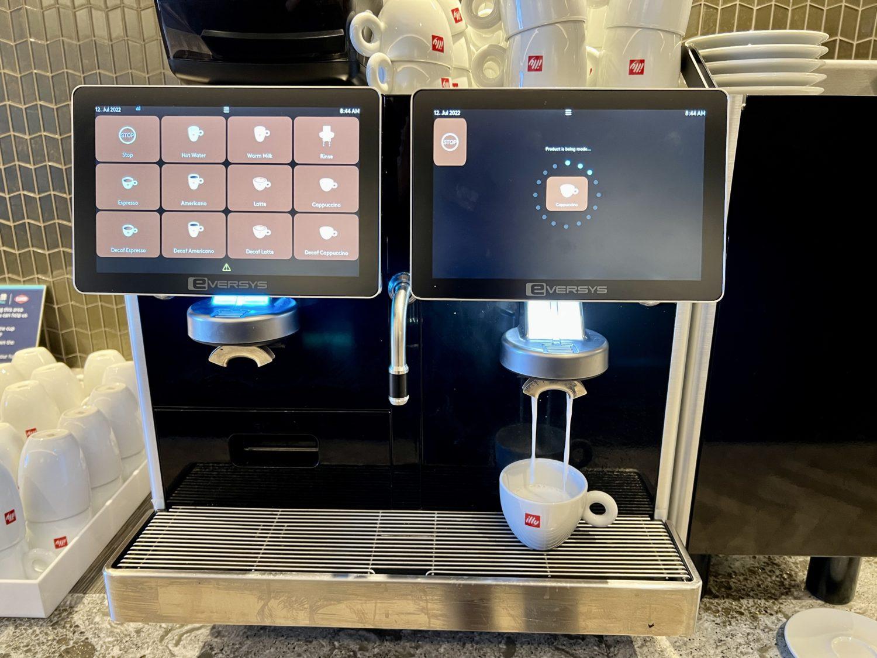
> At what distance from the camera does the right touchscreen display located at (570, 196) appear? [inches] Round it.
26 inches
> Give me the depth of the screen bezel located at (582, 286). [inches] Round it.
26 inches
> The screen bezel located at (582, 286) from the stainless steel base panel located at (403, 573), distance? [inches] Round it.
12 inches
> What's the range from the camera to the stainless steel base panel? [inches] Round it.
28 inches
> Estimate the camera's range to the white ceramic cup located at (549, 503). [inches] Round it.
28 inches
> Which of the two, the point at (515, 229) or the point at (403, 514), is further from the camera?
the point at (403, 514)
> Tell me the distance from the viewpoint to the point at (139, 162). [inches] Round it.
26 inches
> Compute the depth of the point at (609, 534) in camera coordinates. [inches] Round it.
30 inches
